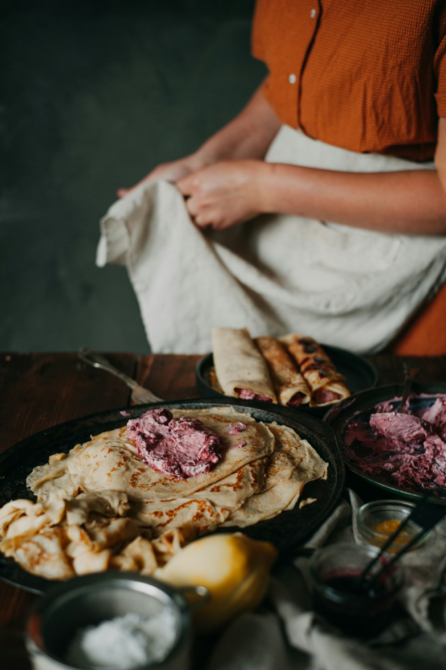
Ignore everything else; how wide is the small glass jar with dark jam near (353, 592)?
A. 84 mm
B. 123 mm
A
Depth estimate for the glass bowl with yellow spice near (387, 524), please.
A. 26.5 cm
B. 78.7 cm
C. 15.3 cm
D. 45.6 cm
B
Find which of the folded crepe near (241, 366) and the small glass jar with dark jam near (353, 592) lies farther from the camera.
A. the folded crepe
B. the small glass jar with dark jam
A
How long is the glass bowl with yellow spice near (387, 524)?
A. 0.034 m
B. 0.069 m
B
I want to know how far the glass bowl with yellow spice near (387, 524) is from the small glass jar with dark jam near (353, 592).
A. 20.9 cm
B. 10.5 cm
B
